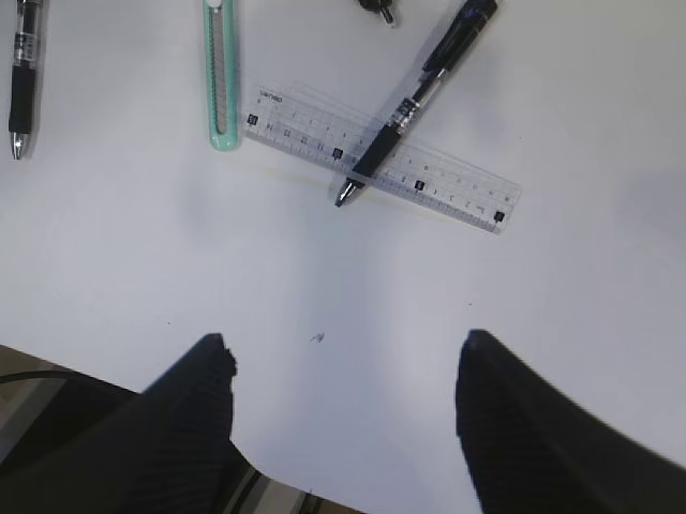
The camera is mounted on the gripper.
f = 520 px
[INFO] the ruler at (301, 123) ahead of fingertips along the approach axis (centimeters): 19.1
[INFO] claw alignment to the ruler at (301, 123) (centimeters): left 1.7, up 1.0
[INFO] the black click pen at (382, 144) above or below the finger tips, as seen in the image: above
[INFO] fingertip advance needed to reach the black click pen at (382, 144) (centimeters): 19.0
